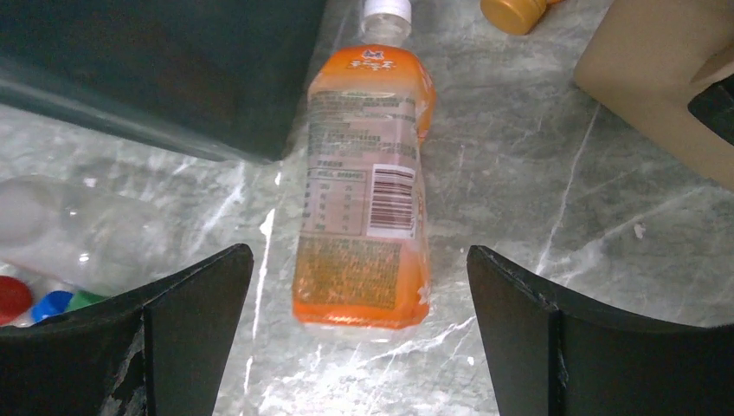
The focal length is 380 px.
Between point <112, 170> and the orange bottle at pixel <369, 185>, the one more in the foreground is the orange bottle at pixel <369, 185>.
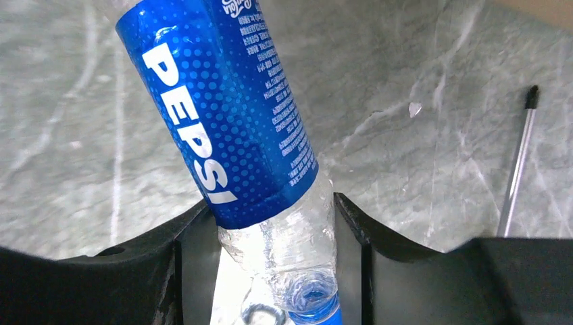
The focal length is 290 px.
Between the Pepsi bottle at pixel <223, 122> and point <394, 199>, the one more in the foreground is the Pepsi bottle at pixel <223, 122>.
